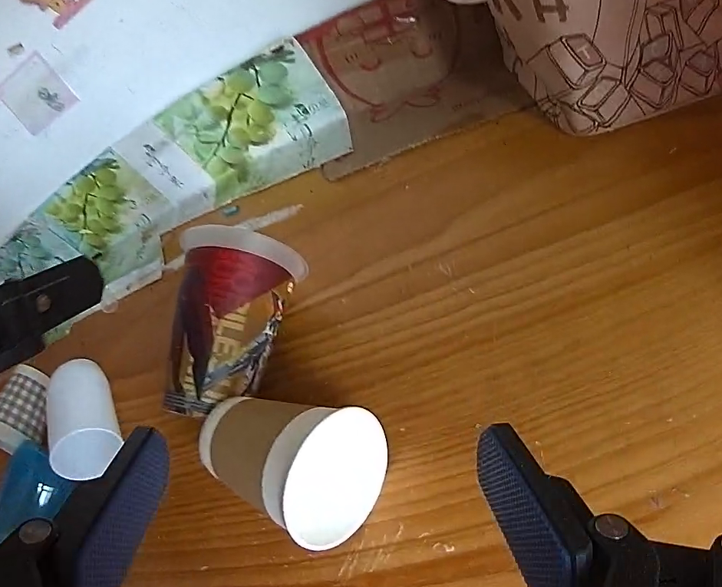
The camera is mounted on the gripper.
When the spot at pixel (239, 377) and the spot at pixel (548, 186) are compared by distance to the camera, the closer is the spot at pixel (239, 377).
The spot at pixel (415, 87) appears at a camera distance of 16.5 inches.
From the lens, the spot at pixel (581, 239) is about 10.6 inches away.
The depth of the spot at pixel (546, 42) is 10.5 inches.
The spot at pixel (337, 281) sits 13.0 inches from the camera.
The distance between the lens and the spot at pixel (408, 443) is 9.7 inches.
